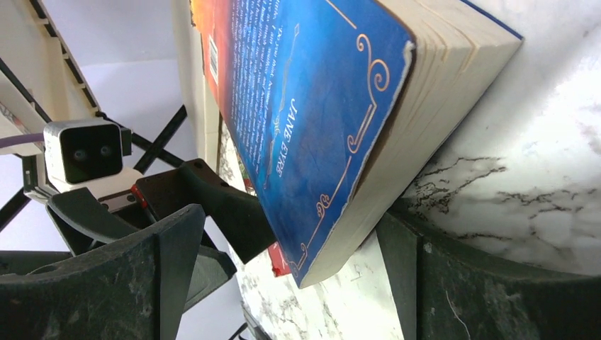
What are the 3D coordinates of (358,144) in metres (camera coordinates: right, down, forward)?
(0.016, -0.008, 0.090)

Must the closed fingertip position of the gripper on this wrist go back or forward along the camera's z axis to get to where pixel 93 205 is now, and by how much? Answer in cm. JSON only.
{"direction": "forward", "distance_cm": 3.6}

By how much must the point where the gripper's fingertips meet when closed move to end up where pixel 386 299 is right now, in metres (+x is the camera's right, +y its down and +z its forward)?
(0.052, 0.051, 0.017)

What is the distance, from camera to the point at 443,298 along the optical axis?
83mm

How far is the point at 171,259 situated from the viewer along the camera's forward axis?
111 mm

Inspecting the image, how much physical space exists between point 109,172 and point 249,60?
6.56 inches

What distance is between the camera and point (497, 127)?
90 mm

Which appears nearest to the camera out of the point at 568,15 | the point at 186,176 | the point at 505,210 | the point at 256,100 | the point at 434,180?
the point at 568,15

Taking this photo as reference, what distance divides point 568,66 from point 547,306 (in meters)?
0.056

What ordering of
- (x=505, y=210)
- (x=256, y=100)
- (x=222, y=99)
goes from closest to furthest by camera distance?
(x=505, y=210) → (x=256, y=100) → (x=222, y=99)

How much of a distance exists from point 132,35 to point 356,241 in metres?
0.934

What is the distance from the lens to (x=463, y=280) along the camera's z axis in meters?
0.073

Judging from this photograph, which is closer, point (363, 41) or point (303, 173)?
point (363, 41)

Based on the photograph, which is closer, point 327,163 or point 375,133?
point 375,133

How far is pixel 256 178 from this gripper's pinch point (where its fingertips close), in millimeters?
46

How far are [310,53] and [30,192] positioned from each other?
53.2 cm

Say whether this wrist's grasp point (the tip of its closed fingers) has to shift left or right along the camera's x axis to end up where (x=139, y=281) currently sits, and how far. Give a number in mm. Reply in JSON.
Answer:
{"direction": "left", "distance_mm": 41}

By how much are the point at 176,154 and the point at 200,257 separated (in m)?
0.704

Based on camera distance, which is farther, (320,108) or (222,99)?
(222,99)

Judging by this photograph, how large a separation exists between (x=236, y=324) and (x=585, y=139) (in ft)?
3.022

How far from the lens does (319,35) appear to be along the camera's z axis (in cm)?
9.4

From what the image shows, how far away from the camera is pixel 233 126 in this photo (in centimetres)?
20.4

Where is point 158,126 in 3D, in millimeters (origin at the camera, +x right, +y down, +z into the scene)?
(-410, -130, 868)

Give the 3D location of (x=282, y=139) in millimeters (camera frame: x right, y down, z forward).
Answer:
(-9, -14, 138)

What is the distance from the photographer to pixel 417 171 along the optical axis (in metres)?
0.109

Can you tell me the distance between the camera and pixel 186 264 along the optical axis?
126 mm

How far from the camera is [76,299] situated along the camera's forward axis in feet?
0.211
